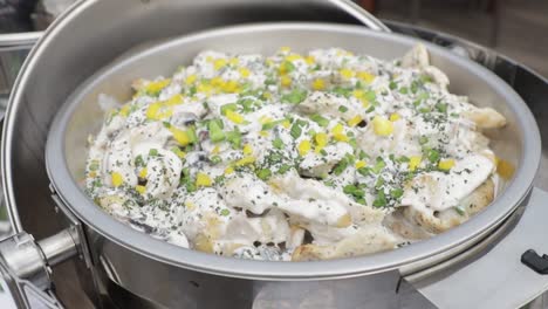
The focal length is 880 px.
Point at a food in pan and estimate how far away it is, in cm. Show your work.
Location: (294, 153)
Edge pixels: (87, 164), (508, 167)
Apparent size = sqrt((508 - 87)^2 + (167 - 164)^2) = 421 px
True size: about 32.9 cm
Distance from the camera = focal length * true size / apparent size = 880 * 32.9 / 421 = 68.8 cm
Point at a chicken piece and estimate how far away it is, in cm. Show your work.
Location: (348, 246)
Edge pixels: (292, 256), (394, 237)
Apparent size = sqrt((394 - 292)^2 + (256 - 237)^2) = 104 px
True size: about 6.8 cm
Distance from the camera = focal length * true size / apparent size = 880 * 6.8 / 104 = 57.5 cm
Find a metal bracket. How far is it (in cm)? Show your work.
Location: (75, 226)
Edge pixels: (50, 184), (91, 265)
Apparent size = sqrt((91 - 50)^2 + (265 - 184)^2) = 91 px
True size: about 6.4 cm
Distance from the camera = focal length * true size / apparent size = 880 * 6.4 / 91 = 61.9 cm
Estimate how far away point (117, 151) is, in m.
0.700
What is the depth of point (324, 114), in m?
0.737
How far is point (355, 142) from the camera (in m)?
0.702
